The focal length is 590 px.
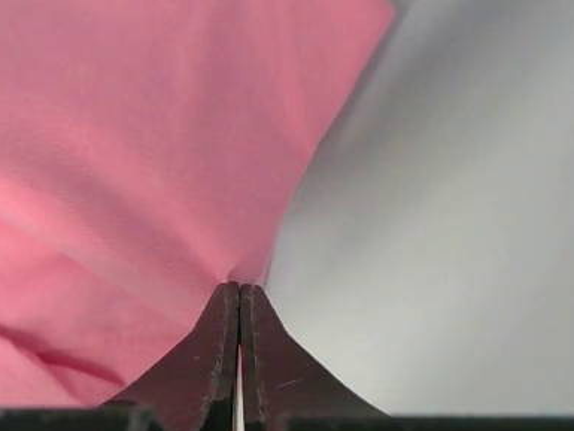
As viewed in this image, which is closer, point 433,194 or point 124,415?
point 124,415

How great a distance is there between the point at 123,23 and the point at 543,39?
0.143m

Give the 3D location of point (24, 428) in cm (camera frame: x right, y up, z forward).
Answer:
(-1.5, -1.2, 3.1)

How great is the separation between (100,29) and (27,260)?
3.96 inches

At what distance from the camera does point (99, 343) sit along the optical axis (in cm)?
24.5

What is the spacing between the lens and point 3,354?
245 millimetres

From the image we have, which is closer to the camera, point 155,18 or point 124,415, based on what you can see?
point 124,415

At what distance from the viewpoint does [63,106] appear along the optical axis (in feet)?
0.712

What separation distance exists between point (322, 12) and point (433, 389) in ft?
0.496

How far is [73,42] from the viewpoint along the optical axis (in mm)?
212

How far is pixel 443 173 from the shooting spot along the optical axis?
217 mm

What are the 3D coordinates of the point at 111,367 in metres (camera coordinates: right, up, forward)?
(-0.077, -0.067, 0.246)

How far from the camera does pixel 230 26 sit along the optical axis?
0.680 ft

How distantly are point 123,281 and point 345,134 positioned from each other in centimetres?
10.7

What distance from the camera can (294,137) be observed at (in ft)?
0.708

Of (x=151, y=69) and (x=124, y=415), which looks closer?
(x=124, y=415)

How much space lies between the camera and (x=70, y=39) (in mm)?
212

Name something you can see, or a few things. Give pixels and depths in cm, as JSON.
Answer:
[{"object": "pink t-shirt", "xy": [27, 127], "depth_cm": 21.8}]
